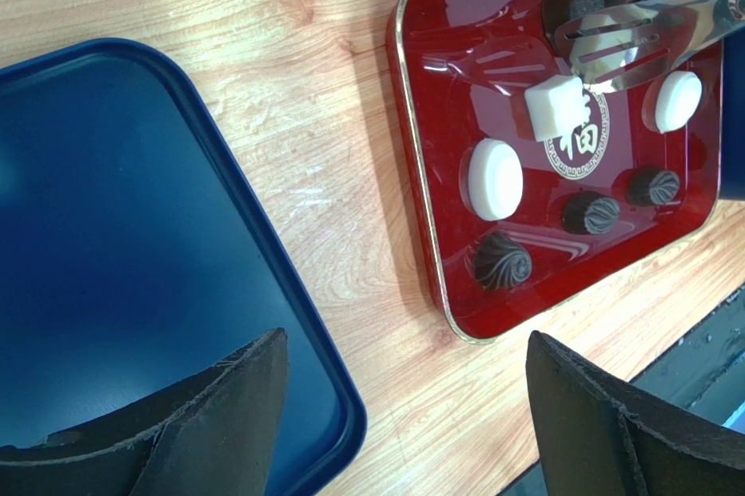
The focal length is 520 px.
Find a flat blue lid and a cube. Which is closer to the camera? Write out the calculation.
Flat blue lid: at (46, 253), depth ≈ 16.3 cm
Cube: at (555, 106), depth ≈ 25.4 cm
Depths: 16.3 < 25.4
Answer: flat blue lid
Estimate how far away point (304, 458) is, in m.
0.230
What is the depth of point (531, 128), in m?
0.268
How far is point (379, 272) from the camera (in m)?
0.237
